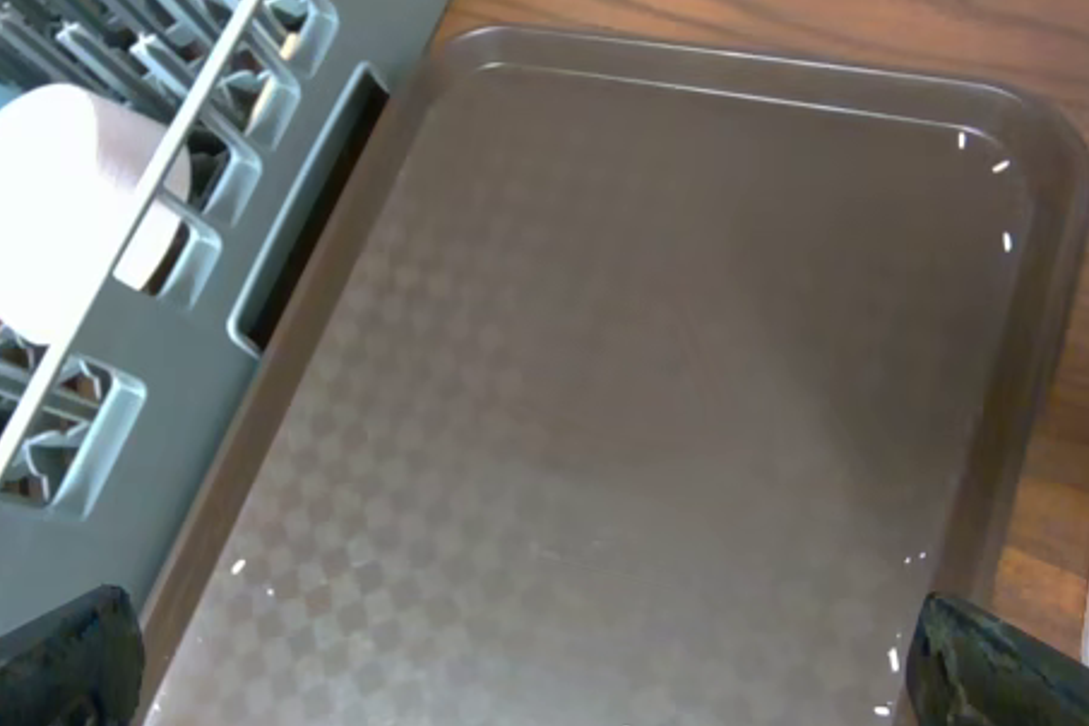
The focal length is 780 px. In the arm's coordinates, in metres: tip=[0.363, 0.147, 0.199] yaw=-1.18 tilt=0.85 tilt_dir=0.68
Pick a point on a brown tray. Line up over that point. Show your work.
Brown tray: at (635, 417)
Where the gripper would land: (694, 672)
Offset right in the picture ≈ -0.016 m
Offset up in the picture ≈ 0.096 m
Picture right, in the arm's axes = (cos(yaw), sin(yaw)) = (cos(-1.18), sin(-1.18)) = (0.381, -0.925)
Picture up, in the arm's axes = (-sin(yaw), cos(yaw)) = (0.925, 0.381)
Move = offset right × picture right + offset up × picture up = -0.016 × (0.381, -0.925) + 0.096 × (0.925, 0.381) = (0.083, 0.051) m
New position = tip + move = (0.363, 0.147) + (0.083, 0.051) = (0.446, 0.198) m
Distance to move = √(0.083² + 0.051²) = 0.097 m
Lined up before the move (within 0.02 m)? 0.097 ≥ 0.02, so no
